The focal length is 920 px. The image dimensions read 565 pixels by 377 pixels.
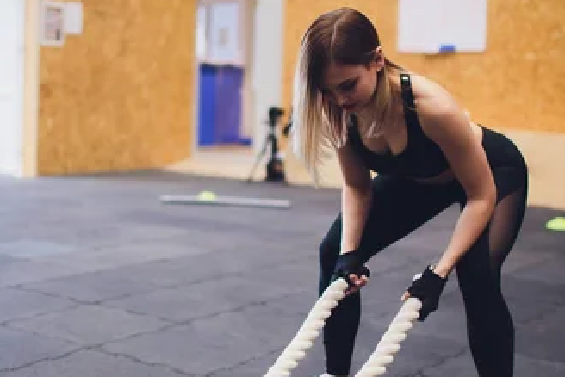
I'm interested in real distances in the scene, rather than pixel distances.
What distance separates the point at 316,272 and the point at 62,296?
1317 millimetres

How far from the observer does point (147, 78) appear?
941cm

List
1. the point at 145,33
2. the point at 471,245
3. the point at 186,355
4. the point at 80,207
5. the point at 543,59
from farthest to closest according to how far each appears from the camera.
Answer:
the point at 145,33
the point at 543,59
the point at 80,207
the point at 186,355
the point at 471,245

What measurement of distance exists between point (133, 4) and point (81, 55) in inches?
33.8

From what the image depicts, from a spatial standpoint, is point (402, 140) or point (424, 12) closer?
point (402, 140)

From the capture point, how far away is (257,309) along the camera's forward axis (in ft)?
12.2

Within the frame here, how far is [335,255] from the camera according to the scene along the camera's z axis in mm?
2363

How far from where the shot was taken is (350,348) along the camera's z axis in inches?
98.5

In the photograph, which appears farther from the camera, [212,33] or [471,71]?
[212,33]

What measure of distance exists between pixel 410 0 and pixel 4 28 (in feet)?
12.5

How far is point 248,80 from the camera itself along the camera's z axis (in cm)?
1283

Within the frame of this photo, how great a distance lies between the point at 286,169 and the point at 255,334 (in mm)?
5609

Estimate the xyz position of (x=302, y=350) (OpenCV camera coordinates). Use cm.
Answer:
(4, 35, 197)

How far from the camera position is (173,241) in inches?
205

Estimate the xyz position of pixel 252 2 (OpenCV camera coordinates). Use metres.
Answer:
(-0.34, -2.11, 10.33)

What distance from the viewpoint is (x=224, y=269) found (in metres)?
4.48

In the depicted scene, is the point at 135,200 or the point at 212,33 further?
the point at 212,33

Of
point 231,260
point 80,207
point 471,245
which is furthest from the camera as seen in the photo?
point 80,207

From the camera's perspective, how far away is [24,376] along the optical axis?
2.74 metres

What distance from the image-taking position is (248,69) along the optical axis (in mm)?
12761

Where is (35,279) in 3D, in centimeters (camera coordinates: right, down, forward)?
(-111, 41, 407)

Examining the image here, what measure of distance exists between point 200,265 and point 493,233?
8.32 feet

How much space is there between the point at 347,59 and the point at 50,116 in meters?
7.00
